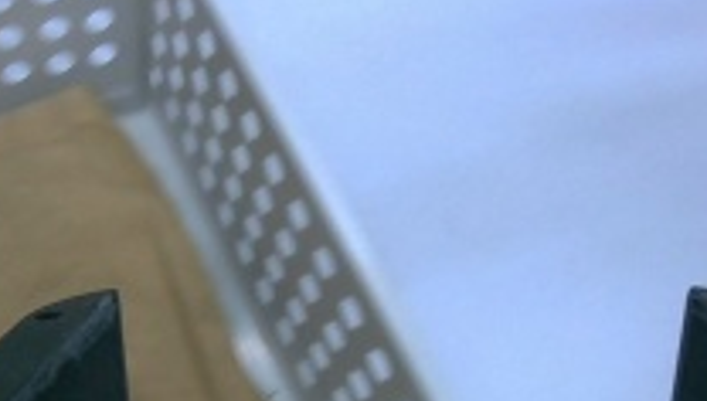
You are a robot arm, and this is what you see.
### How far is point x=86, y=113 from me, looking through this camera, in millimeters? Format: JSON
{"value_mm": 247}

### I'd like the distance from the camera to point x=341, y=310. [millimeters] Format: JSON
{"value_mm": 191}

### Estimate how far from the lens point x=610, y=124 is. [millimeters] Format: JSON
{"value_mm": 344}

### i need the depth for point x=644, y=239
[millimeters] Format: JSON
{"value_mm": 314}

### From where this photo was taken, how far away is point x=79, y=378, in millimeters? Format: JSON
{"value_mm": 78}

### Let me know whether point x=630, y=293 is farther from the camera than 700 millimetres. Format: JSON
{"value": false}

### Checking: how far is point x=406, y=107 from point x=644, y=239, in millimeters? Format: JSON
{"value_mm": 115}

